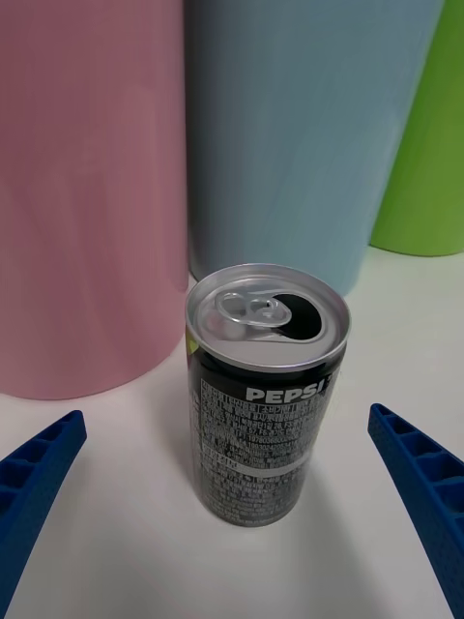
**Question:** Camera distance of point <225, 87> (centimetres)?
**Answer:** The depth is 20.1 cm.

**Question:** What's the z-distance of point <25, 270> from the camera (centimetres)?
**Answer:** 16.5 cm.

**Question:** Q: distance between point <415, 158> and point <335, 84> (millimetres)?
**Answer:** Looks like 154 mm.

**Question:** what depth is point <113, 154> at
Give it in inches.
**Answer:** Point <113, 154> sits about 6.0 in away.

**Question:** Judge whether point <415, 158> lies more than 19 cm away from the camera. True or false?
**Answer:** True.

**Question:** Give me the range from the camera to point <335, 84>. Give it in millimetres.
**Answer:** Depth: 192 mm.

